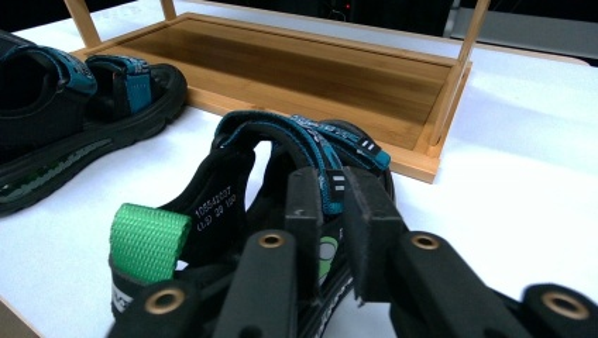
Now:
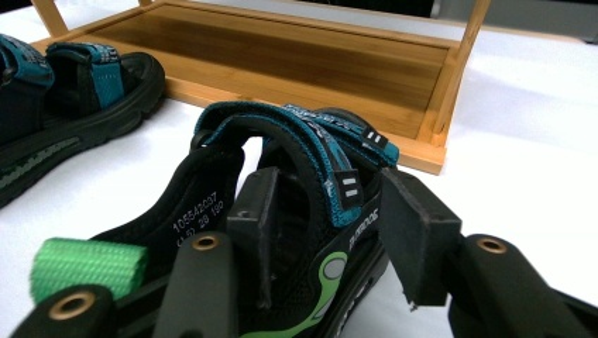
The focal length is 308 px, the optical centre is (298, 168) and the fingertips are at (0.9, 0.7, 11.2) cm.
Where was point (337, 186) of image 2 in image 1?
[328, 181]
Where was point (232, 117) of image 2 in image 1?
[245, 123]
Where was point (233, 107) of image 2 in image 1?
[247, 115]
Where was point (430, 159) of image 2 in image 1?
[424, 169]
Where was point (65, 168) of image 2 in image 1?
[98, 165]
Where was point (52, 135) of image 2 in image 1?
[90, 136]
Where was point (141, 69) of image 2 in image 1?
[167, 80]
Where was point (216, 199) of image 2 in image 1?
[230, 192]
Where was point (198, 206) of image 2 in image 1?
[215, 197]
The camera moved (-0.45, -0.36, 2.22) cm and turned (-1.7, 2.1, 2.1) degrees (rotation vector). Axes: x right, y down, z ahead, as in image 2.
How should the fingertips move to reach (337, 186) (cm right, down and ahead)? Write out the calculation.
Match in image 1: (328, 181)
Lens distortion: small
Without the rotation = (328, 181) rotated by (1.7, -2.1, -2.1) degrees = (317, 171)
Disparity in x = 317 − 337 = -20 px
Pixels from centre = 317 − 298 = 19 px
Depth = (focal length × move right − pixels from centre × move ahead) / disparity = (308 × (-0.45) − 19 × 2.22) / (-20) = (-138.6 − 42.18) / (-20) = -180.78 / (-20) = 9.0 cm
Right of the camera = (x − centre x) × depth / focal length = (337 − 298) × 9.0 / 308 = 1.1 cm
Down from the camera = (y − centre y) × depth / focal length = (186 − 168) × 9.0 / 308 = 0.5 cm
From the fingertips = (right, down, depth) − fingertips = (1.1, 0.5, 9.0) − (0.9, 0.7, 11.2) = (0.2, -0.2, -2.2) cm
Between the fingers? yes
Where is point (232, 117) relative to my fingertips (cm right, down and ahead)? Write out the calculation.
Match in image 1: (245, 123)
Lens distortion: small
Without the rotation = (245, 123) rotated by (1.7, -2.1, -2.1) degrees = (231, 115)
Disparity in y = 115 − 117 = -2 px, too small to triangulate
Depth ≈ 10.6 cm
Right of the camera = (x − centre x) × depth / focal length = (232 − 298) × 10.6 / 308 = -2.3 cm
Down from the camera = (y − centre y) × depth / focal length = (117 − 168) × 10.6 / 308 = -1.8 cm
From the fingertips = (right, down, depth) − fingertips = (-2.3, -1.8, 10.6) − (0.9, 0.7, 11.2) = (-3.2, -2.5, -0.6) cm
Between the fingers? no
